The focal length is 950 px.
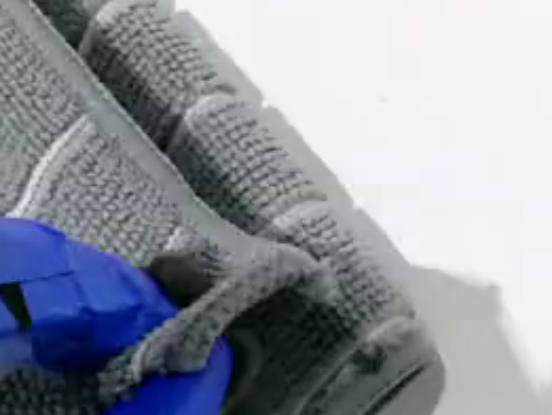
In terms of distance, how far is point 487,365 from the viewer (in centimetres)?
17.1

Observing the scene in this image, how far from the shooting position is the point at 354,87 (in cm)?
17.3

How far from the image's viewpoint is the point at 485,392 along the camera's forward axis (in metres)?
0.172

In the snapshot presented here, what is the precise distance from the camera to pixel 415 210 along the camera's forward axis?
0.564 ft

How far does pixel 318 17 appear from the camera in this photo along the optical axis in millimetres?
174

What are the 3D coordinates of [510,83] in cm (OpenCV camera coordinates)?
(3.9, -2.0, 15.9)

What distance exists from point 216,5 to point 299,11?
0.018 metres

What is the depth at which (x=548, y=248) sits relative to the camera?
0.161 meters

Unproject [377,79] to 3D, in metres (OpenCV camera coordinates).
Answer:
(0.018, -0.023, 0.170)

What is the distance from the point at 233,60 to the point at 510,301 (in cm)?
6.8

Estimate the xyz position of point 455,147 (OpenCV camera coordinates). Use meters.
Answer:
(0.031, -0.010, 0.166)

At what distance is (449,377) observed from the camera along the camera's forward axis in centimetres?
17.5

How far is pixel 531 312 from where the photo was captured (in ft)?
0.541

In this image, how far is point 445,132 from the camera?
16.6cm
